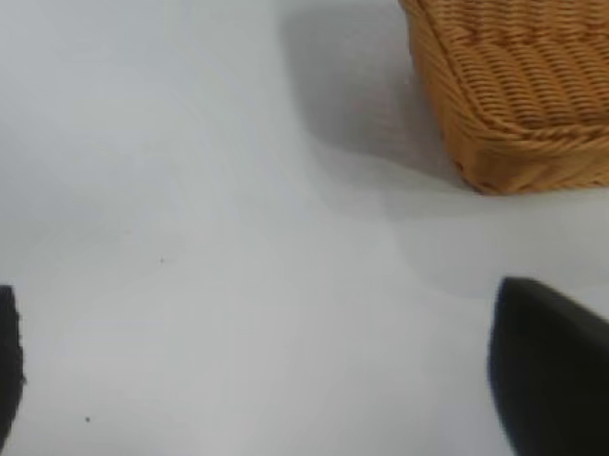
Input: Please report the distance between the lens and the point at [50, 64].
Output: 503 mm
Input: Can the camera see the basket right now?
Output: yes
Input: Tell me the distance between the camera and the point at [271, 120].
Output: 494 mm
